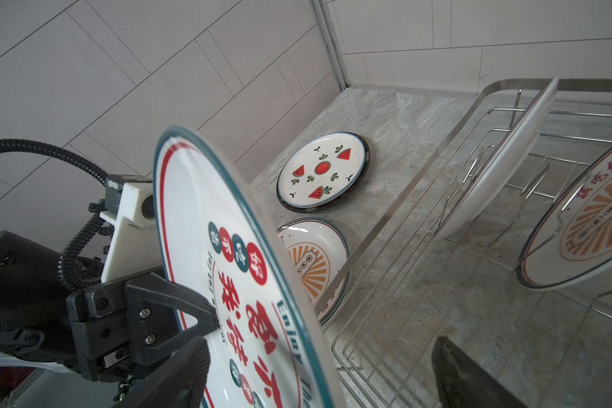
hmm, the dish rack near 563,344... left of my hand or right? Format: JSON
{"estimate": "right"}

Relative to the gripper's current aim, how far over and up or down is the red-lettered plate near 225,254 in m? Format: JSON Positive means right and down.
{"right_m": -0.048, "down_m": -0.014}

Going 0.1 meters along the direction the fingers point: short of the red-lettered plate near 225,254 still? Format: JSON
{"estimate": false}

